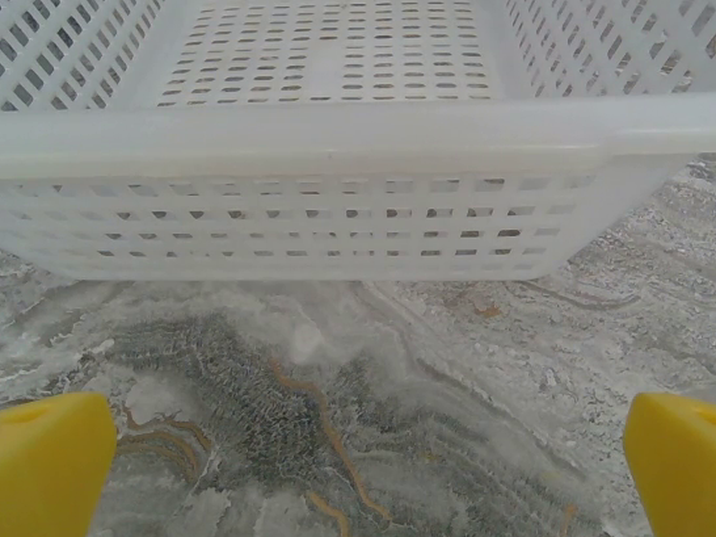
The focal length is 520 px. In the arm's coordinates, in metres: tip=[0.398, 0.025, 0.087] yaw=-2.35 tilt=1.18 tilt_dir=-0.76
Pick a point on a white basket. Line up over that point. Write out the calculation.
White basket: pixel (319, 149)
Going straight down, the gripper lands at: (375, 517)
Offset right in the picture ~ -0.008 m
Offset up in the picture ~ 0.035 m
Picture right, in the arm's axes = (cos(yaw), sin(yaw)) = (cos(-2.35), sin(-2.35)) = (-0.703, -0.711)
Picture up, in the arm's axes = (-sin(yaw), cos(yaw)) = (0.711, -0.703)
Move = offset right * picture right + offset up * picture up = -0.008 * (-0.703, -0.711) + 0.035 * (0.711, -0.703) = (0.031, -0.019) m
Goal = tip + move = (0.398, 0.025) + (0.031, -0.019) = (0.429, 0.006) m
Length of the move = sqrt(0.031**2 + (-0.019)**2) = 0.036 m
Lined up to begin with (within 0.02 m)? 0.036 >= 0.02, so no
